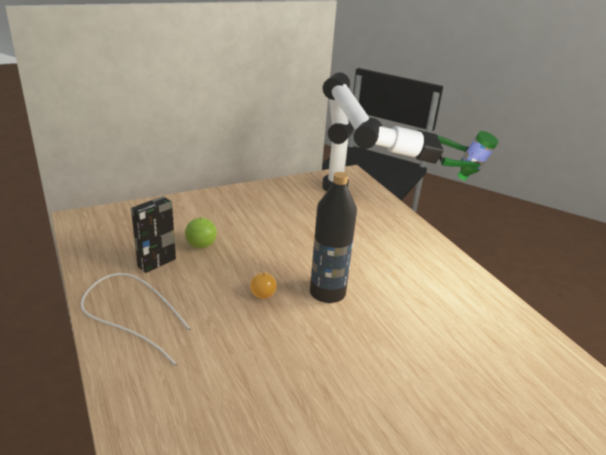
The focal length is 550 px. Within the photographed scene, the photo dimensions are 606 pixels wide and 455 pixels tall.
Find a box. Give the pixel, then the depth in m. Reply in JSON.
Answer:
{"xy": [154, 233], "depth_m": 1.307}

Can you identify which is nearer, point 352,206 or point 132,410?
point 132,410

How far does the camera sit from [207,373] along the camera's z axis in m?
1.08

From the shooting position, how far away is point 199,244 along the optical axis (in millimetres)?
1410

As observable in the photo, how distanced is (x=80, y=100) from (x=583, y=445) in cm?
158.1

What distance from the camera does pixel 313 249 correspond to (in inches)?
49.21

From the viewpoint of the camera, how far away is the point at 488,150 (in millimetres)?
1512

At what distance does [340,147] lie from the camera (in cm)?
168.1

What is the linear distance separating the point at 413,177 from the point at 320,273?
4.592 feet

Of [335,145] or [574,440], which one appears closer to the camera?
[574,440]

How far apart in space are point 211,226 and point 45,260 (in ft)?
5.00

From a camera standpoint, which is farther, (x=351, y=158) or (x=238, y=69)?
(x=351, y=158)

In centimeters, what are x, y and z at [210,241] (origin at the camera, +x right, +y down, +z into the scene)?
(-23.7, 3.6, 142.0)

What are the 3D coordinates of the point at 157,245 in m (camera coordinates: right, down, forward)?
(-0.351, 0.043, 1.329)

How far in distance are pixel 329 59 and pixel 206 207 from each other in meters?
0.76

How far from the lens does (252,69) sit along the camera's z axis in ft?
6.18

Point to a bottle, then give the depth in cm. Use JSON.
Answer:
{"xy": [478, 152], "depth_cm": 152.3}

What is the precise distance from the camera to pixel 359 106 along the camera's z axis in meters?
1.51

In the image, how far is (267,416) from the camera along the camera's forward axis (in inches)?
39.48
